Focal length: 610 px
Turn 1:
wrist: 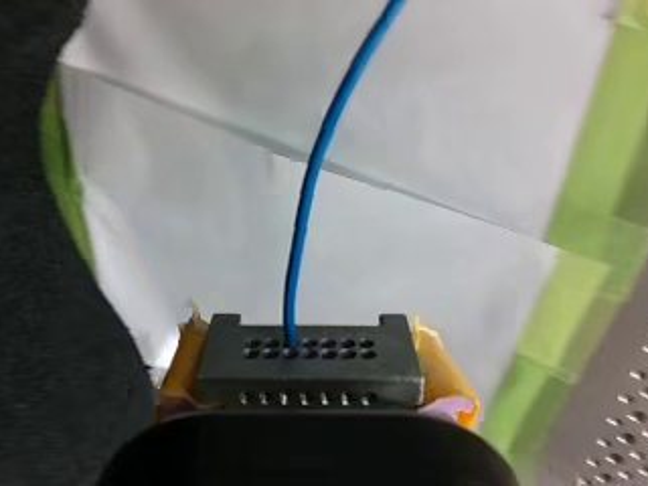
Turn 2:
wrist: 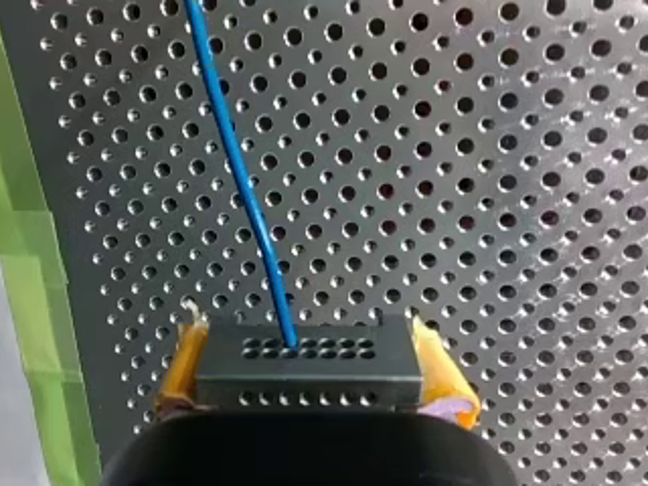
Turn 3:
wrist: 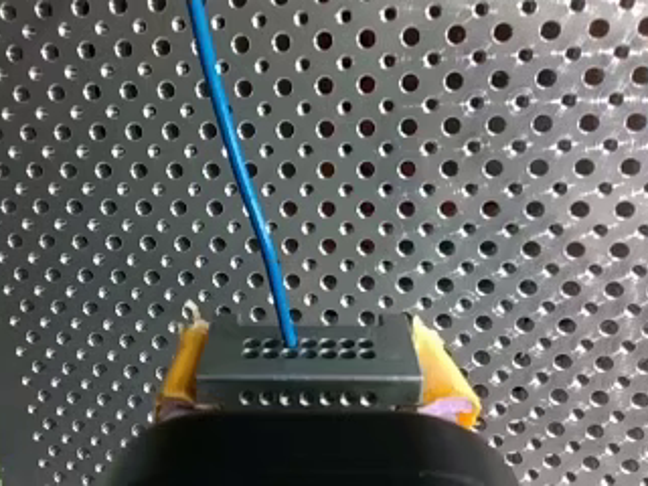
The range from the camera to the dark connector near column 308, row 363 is 106 millimetres.
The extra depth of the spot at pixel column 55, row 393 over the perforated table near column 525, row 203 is 72 millimetres.
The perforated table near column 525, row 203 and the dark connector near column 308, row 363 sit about 221 millimetres from each other.
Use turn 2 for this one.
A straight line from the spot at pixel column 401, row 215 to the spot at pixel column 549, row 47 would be 104 millimetres long.
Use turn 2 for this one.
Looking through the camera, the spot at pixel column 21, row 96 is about 327 millimetres away.
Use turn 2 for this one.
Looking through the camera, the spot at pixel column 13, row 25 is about 315 millimetres away.
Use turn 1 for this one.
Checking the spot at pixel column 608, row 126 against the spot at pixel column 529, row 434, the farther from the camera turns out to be the spot at pixel column 529, row 434.
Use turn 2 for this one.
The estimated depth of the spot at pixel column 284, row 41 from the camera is 301 millimetres.
